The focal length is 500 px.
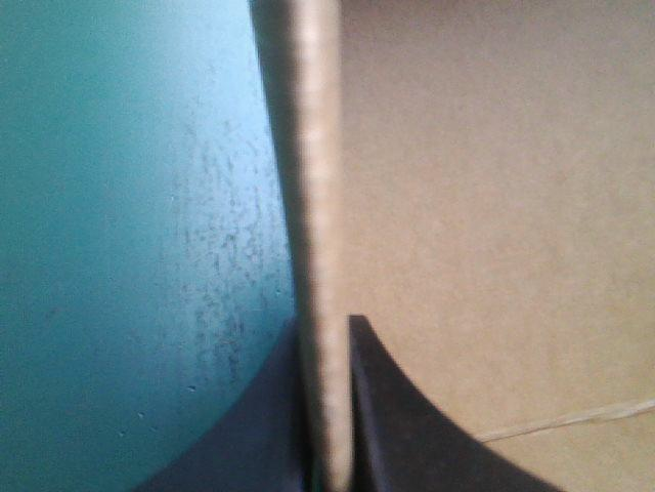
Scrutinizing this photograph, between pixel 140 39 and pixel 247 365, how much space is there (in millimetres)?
241

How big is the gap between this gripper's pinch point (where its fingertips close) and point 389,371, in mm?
31

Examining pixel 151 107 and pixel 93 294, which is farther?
pixel 151 107

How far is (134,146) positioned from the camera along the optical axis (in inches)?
13.36

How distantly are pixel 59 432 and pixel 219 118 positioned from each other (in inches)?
8.48

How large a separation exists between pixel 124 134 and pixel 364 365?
11.72 inches

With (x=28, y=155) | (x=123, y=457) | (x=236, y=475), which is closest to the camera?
(x=236, y=475)

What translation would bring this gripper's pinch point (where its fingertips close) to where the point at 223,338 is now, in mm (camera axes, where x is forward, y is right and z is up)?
(190, -63, -41)

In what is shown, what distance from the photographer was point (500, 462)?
62mm

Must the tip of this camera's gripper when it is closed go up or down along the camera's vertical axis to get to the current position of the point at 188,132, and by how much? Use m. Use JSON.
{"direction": "up", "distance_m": 0.092}

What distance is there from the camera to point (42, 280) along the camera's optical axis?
0.303 meters

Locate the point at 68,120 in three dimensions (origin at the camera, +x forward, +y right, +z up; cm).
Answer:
(33.6, -16.8, 6.6)

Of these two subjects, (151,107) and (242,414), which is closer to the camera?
(242,414)

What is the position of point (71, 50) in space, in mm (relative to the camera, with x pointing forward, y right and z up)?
(353, -174, 117)

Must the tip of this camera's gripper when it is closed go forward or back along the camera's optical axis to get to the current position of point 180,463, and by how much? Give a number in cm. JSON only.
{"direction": "back", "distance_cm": 5.5}

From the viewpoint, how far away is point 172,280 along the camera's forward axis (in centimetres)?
31.6

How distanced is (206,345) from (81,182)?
0.430 feet

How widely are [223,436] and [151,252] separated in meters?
0.264

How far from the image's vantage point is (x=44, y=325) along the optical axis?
29.5cm

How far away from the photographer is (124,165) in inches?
13.13

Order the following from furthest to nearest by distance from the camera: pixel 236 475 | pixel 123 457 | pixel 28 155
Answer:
pixel 28 155 > pixel 123 457 > pixel 236 475

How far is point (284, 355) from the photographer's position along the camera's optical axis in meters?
0.097

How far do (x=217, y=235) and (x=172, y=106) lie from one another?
0.099 metres

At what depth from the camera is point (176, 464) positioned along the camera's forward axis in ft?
0.213

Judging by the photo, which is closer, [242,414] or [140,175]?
[242,414]

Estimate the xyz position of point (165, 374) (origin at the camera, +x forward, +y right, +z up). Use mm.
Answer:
(298, -92, -90)

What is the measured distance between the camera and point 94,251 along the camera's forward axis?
0.313 meters
